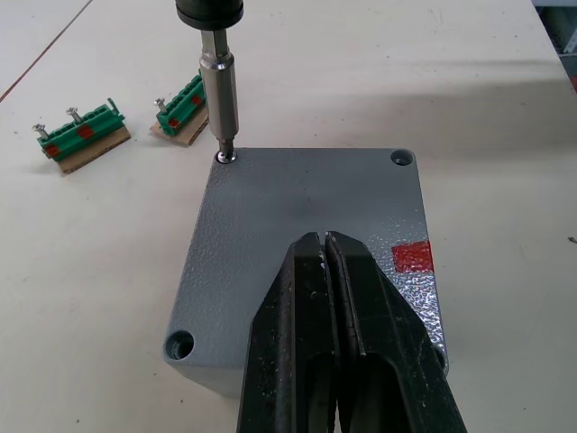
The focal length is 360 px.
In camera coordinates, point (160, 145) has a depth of 21.9 cm.
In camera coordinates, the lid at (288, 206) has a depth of 11.6 cm.
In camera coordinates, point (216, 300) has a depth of 9.9 cm.
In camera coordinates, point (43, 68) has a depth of 28.1 cm.
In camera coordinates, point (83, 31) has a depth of 31.2 cm.
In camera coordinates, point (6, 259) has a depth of 18.1 cm.
